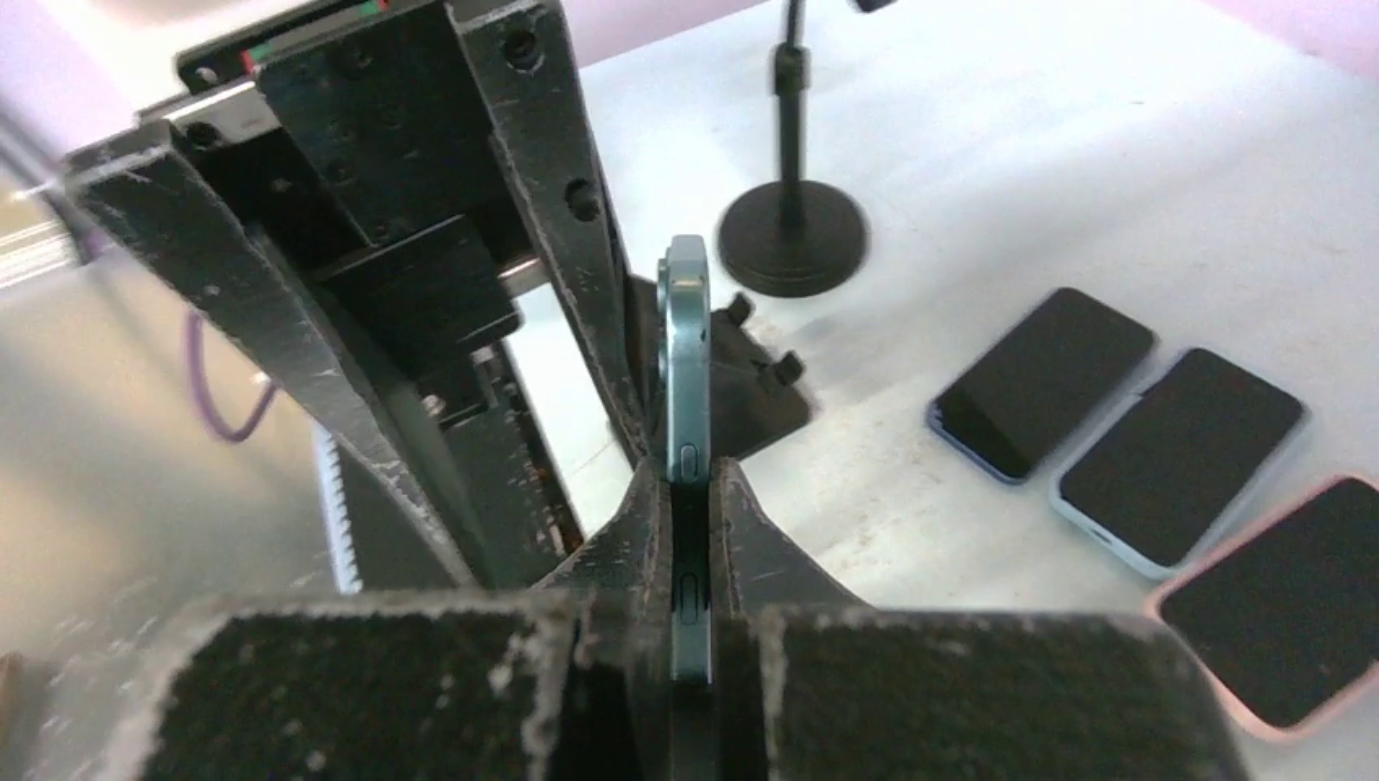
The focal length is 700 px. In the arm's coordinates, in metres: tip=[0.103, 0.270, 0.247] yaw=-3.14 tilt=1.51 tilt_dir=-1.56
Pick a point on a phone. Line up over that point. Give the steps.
Phone: at (1026, 394)
Going straight down, the gripper lands at: (692, 475)
Gap right in the image ≈ 0.168 m
Gap up in the image ≈ 0.172 m
Image right, in the arm's axes = (cos(yaw), sin(yaw)) = (cos(-3.14), sin(-3.14)) = (-1.000, -0.002)
Image up, in the arm's axes = (-sin(yaw), cos(yaw)) = (0.002, -1.000)
Move = gap right * image right + gap up * image up = 0.168 * (-1.000, -0.002) + 0.172 * (0.002, -1.000) = (-0.168, -0.172) m
Goal = tip + move = (0.103, 0.270) + (-0.168, -0.172) = (-0.065, 0.098) m
Distance to move = sqrt((-0.168)^2 + (-0.172)^2) = 0.240 m
Lined up to begin with (within 0.02 m)? 0.240 >= 0.02, so no
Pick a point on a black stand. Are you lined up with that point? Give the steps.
Black stand: at (792, 231)
Going straight down, the gripper lands at: (692, 475)
Gap right in the image ≈ 0.041 m
Gap up in the image ≈ 0.321 m
Image right, in the arm's axes = (cos(yaw), sin(yaw)) = (cos(-3.14), sin(-3.14)) = (-1.000, -0.002)
Image up, in the arm's axes = (-sin(yaw), cos(yaw)) = (0.002, -1.000)
Move = gap right * image right + gap up * image up = 0.041 * (-1.000, -0.002) + 0.321 * (0.002, -1.000) = (-0.040, -0.321) m
Goal = tip + move = (0.103, 0.270) + (-0.040, -0.321) = (0.063, -0.051) m
Distance to move = sqrt((-0.040)^2 + (-0.321)^2) = 0.323 m
Lined up (within 0.02 m)? 0.323 >= 0.02, so no
